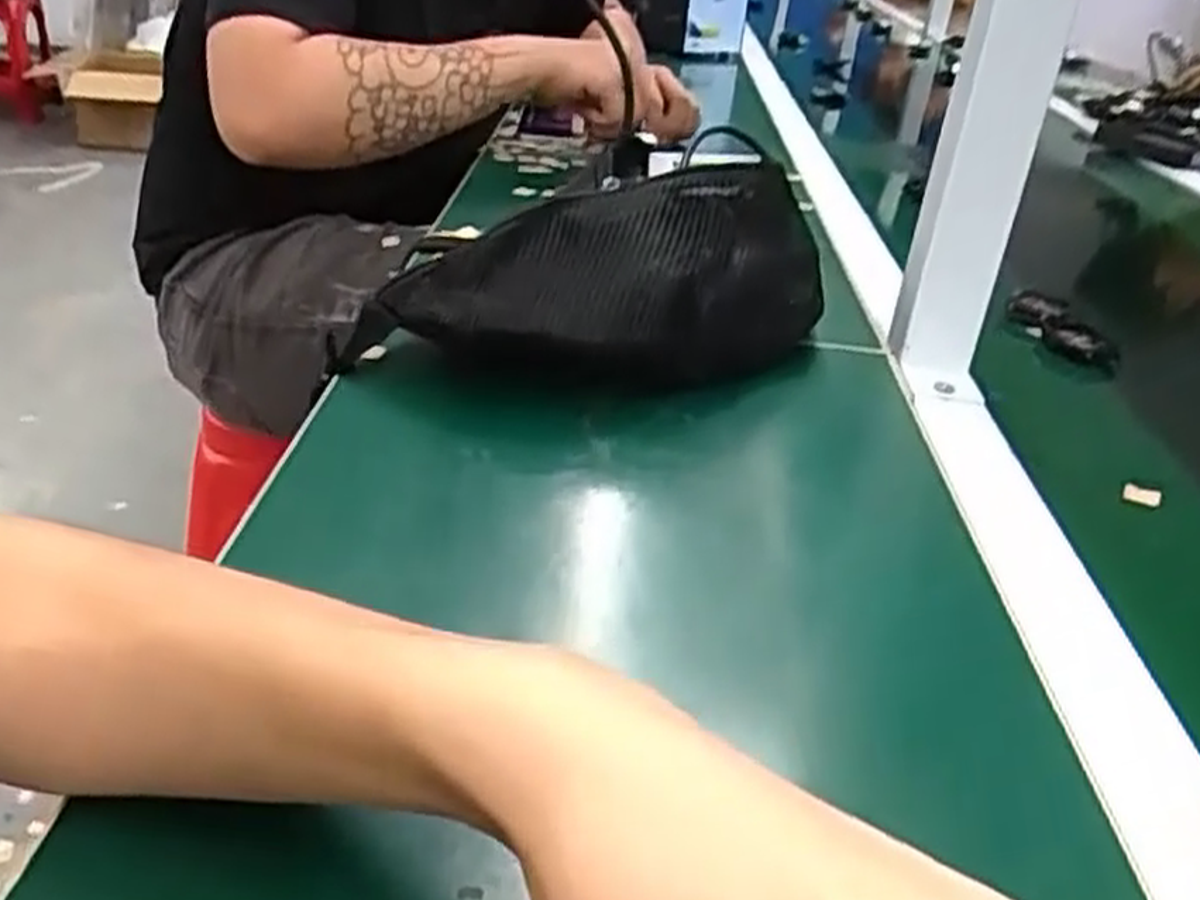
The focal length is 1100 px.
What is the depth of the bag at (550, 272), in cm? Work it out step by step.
Opposite edges: (335, 359), (818, 256)
True span ≈ 25.7 cm
Span in the image = sqrt((818 - 335)^2 + (359 - 256)^2) = 494 px
Distance = focal length * true span / span in the image = 1100 * 25.7 / 494 = 57.2 cm
